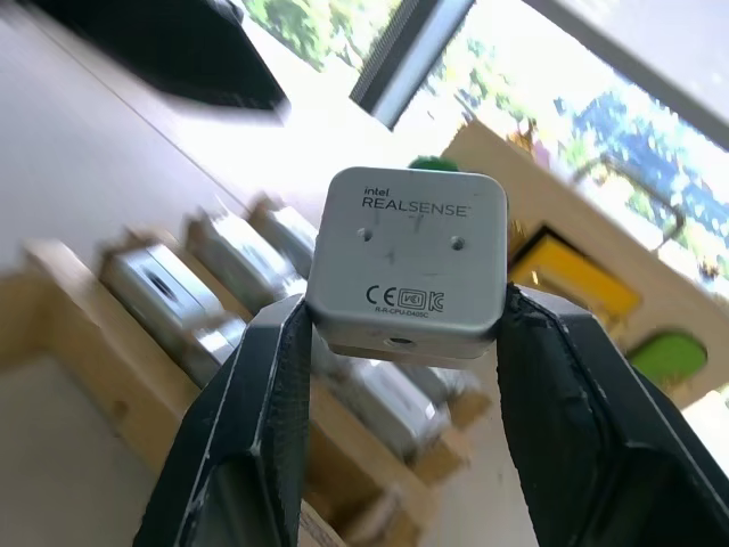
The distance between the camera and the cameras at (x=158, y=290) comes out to 6.5 inches.
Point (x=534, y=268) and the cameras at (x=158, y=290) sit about 10.4 inches from each other.
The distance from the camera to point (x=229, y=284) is 7.6 inches.
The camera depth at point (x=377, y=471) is 6.6 inches.
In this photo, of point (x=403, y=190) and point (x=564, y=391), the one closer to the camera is point (x=564, y=391).
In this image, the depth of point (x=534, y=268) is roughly 13.2 inches.
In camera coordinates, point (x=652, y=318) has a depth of 12.9 inches.
